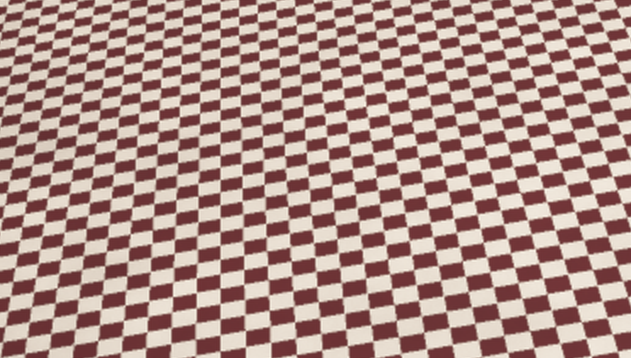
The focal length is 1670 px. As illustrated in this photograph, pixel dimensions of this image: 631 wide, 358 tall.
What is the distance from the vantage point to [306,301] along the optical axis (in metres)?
0.633

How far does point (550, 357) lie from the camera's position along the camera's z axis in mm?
583

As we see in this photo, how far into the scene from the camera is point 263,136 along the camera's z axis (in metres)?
0.733

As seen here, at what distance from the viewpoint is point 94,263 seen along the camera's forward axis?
2.223 ft
